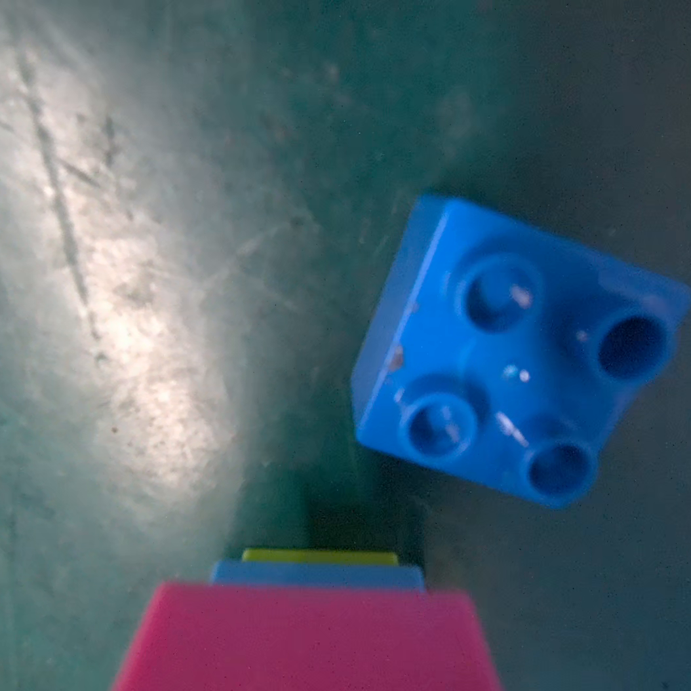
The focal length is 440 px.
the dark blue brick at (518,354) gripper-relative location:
right 3 cm, up 7 cm and back 1 cm
